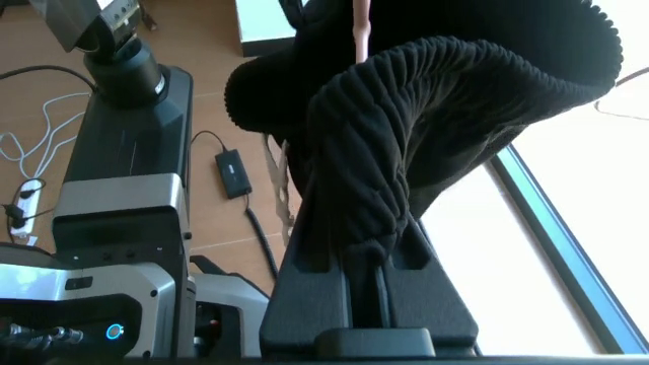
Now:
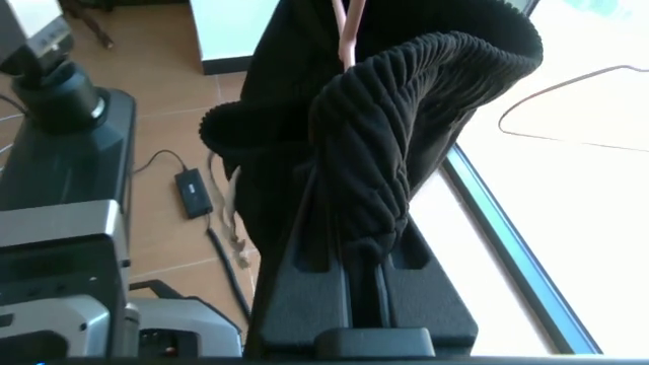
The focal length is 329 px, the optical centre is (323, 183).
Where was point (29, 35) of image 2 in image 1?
[102, 8]
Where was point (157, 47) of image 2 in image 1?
[198, 28]
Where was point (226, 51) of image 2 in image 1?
[265, 32]
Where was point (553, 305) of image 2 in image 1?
[602, 304]
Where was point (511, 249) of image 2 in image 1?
[558, 243]
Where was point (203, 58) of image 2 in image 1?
[242, 39]
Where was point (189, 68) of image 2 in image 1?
[228, 50]
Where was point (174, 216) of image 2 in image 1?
[215, 195]
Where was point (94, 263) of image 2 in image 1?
[160, 233]
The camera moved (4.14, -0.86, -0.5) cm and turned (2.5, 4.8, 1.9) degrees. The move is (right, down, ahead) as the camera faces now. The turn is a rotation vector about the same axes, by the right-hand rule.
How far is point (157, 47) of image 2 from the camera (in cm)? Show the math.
Match in image 1: (198, 28)
Lens distortion: small
With the camera's turn undone = (198, 28) rotated by (-2.5, -4.8, -1.9) degrees = (163, 45)
Shift in x = 163 - 157 = 6 px, too small to triangulate
Depth ≈ 189.3 cm
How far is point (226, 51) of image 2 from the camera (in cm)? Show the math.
Match in image 1: (265, 32)
Lens distortion: small
With the camera's turn undone = (265, 32) rotated by (-2.5, -4.8, -1.9) degrees = (233, 49)
Shift in x = 233 - 226 = 7 px, too small to triangulate
Depth ≈ 178.0 cm
